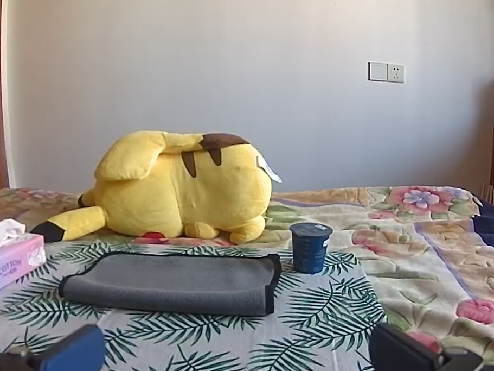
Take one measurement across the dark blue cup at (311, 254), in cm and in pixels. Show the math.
Physical size ~ 8.1 cm
Edge pixels: (311, 222), (311, 273)
Size in pixels = 273 - 222 = 51 px
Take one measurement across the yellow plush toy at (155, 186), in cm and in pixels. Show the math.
Physical size ~ 21.4 cm
Edge pixels: (155, 232), (157, 131)
Size in pixels = sqrt((157 - 155)**2 + (232 - 131)**2) = 101 px
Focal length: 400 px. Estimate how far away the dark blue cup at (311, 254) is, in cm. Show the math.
Distance from the camera = focal length * physical size / size in pixels = 400 * 8.1 / 51 = 63.5 cm
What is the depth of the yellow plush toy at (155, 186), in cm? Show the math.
Distance from the camera = focal length * physical size / size in pixels = 400 * 21.4 / 101 = 84.8 cm
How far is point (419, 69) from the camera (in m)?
1.597
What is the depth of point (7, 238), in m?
0.570
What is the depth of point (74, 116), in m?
1.829
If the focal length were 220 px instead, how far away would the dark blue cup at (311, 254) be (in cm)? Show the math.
Distance from the camera = focal length * physical size / size in pixels = 220 * 8.1 / 51 = 34.9 cm
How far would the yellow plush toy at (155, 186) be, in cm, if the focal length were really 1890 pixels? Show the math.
Distance from the camera = focal length * physical size / size in pixels = 1890 * 21.4 / 101 = 400.5 cm
